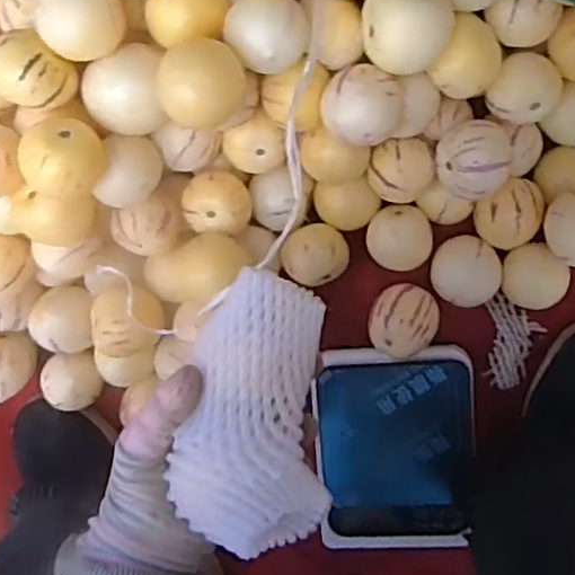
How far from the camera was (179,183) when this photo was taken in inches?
20.98

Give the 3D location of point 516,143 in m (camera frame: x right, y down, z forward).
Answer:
(0.175, -0.109, 0.503)

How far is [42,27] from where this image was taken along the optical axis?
16.84 inches

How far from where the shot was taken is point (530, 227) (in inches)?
20.24

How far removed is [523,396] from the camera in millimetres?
559

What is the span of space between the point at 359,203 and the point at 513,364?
184mm

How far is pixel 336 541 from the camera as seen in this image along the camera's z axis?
61.1 centimetres

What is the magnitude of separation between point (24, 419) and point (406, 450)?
339 mm

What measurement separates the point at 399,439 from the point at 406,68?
29.5 cm

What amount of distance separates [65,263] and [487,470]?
0.377 meters

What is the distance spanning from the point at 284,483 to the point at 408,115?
0.893 ft

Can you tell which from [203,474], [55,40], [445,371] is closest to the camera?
[203,474]

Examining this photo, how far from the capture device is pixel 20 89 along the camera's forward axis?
428 mm

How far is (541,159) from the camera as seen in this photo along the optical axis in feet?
1.762

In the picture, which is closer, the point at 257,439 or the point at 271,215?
the point at 257,439

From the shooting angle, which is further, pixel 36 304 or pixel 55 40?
pixel 36 304

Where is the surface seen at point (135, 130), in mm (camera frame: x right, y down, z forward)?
(-105, -109, 473)

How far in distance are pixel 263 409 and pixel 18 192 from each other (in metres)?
0.257

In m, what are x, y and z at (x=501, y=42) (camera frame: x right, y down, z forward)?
(0.151, -0.173, 0.464)

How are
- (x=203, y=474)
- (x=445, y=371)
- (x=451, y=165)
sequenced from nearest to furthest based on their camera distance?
(x=203, y=474) → (x=451, y=165) → (x=445, y=371)

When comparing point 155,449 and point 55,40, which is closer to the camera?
point 155,449

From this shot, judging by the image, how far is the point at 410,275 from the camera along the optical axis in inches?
21.69

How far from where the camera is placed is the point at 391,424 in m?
0.559
